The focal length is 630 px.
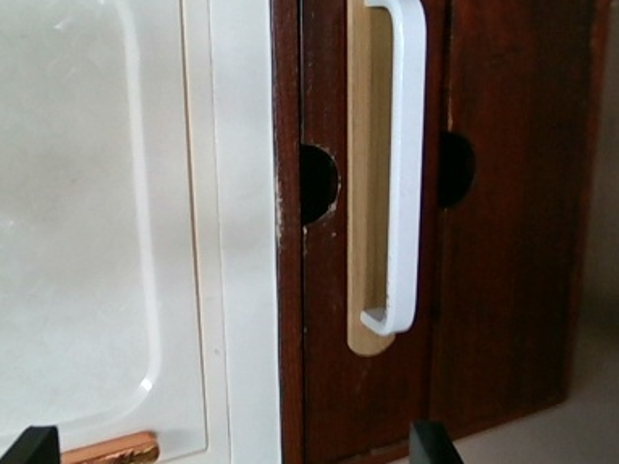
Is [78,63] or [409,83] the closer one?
[78,63]

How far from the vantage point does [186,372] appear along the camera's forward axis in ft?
1.013

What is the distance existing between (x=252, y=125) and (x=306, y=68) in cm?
3.6

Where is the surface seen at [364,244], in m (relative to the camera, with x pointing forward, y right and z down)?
(0.322, 0.028, 0.006)

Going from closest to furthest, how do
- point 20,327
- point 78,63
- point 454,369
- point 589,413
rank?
point 78,63
point 20,327
point 454,369
point 589,413

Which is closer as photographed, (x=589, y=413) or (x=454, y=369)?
(x=454, y=369)

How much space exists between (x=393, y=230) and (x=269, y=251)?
0.199 feet

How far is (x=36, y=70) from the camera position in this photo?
0.239 metres

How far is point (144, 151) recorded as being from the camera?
26.7cm

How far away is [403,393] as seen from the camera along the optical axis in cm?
37.2

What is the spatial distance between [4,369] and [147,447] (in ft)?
0.263

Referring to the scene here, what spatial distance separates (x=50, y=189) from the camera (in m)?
0.255

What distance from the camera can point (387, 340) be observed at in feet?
1.152

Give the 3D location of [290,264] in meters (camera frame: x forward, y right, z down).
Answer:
(0.312, -0.010, 0.016)

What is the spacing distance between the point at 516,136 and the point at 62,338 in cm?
25.4

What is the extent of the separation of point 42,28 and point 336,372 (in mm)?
226

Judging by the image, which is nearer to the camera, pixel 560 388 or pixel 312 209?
pixel 312 209

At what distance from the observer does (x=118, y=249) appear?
275 millimetres

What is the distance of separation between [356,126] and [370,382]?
0.148m

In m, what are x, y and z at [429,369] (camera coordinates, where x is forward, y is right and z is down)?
(0.373, 0.069, 0.080)

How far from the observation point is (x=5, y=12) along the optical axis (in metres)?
0.229

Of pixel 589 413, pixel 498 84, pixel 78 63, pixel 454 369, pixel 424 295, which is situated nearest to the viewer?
pixel 78 63

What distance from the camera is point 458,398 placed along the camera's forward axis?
0.391 meters
